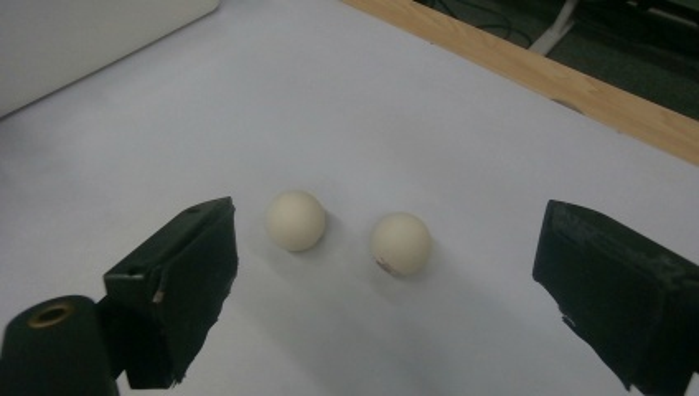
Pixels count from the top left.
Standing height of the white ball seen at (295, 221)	3.8 cm
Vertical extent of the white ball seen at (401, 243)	3.8 cm
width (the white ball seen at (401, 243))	3.6 cm
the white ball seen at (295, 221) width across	3.8 cm
